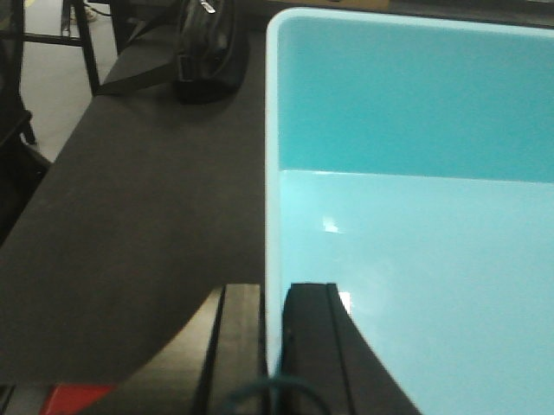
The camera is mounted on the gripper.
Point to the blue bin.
<415, 260>
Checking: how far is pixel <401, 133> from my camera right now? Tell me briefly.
I'd say 0.204m.
